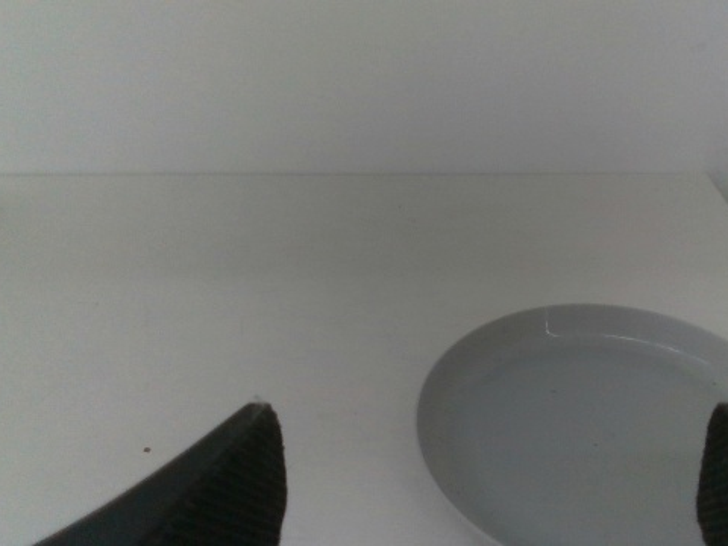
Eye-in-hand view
Question: Quick one: depth of the grey bowl at (x=616, y=410)?
A) 36 centimetres
B) 52 centimetres
Answer: A) 36 centimetres

Question: How much left-right adjustment before the fingers are lined up with the grey bowl at (x=616, y=410)?
A) left by 8 centimetres
B) right by 8 centimetres
Answer: B) right by 8 centimetres

